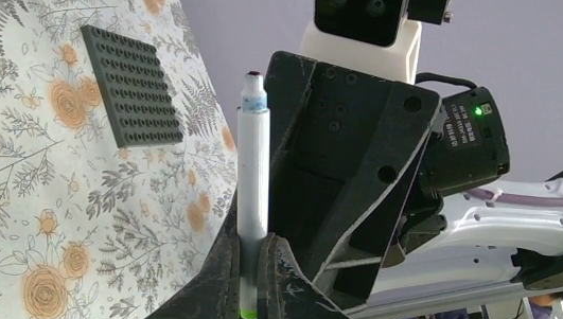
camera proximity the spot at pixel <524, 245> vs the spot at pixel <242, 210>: the spot at pixel <242, 210>
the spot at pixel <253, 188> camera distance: 5 in
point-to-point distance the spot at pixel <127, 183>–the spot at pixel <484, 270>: 15 in
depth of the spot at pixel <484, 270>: 19 in
